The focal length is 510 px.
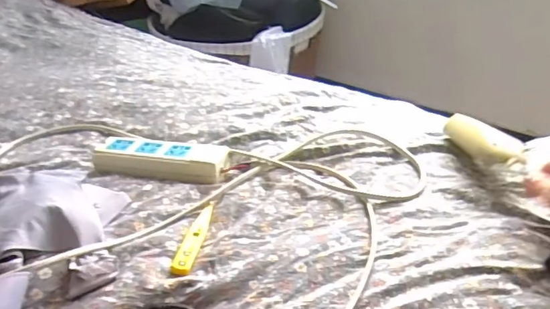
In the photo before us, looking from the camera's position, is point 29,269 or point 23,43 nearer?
point 29,269

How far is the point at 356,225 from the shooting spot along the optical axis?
0.544 m

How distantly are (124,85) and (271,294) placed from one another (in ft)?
1.804

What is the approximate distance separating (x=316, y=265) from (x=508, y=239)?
0.189 m

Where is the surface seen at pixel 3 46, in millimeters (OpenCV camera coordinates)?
(-585, -232, 1092)

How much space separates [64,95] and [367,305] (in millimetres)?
649

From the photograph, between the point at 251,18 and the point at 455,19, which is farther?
the point at 455,19

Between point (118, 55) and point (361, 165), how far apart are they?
598 mm

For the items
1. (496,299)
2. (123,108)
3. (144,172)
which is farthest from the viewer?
(123,108)

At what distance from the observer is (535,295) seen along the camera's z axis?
0.440 m

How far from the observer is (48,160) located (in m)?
0.722

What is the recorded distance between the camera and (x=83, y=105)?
33.07 inches

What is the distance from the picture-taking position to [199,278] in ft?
1.686

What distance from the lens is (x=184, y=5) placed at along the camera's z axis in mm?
1551

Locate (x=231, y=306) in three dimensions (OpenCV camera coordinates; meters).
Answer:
(-0.042, 0.145, 0.483)

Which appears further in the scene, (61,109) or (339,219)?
(61,109)

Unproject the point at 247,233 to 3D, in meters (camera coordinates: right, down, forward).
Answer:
(-0.031, 0.088, 0.562)

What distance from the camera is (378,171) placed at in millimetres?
630

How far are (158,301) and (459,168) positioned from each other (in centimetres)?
40.0

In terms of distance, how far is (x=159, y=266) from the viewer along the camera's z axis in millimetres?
527

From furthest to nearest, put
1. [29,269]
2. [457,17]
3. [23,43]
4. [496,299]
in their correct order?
1. [457,17]
2. [23,43]
3. [29,269]
4. [496,299]

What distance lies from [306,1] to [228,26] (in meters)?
0.259

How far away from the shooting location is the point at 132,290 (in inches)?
19.80
